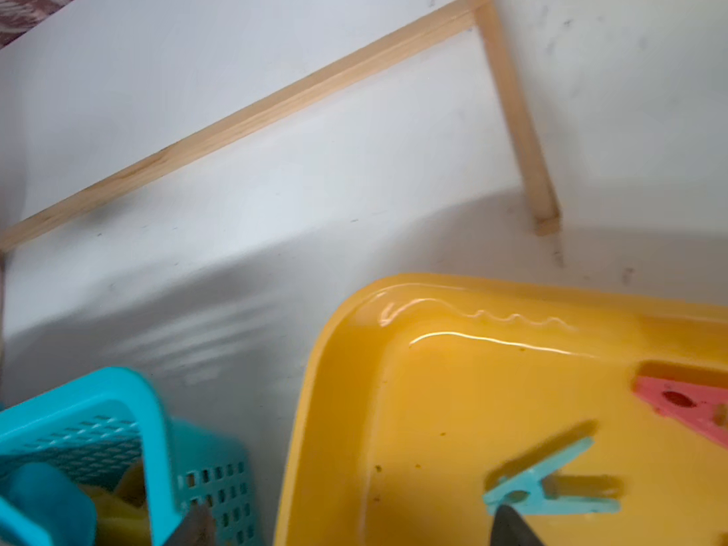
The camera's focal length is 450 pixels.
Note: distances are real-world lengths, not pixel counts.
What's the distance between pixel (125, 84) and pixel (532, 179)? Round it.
About 0.36m, straight-line.

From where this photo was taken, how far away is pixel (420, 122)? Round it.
0.28m or so.

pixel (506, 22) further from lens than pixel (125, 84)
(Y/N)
N.

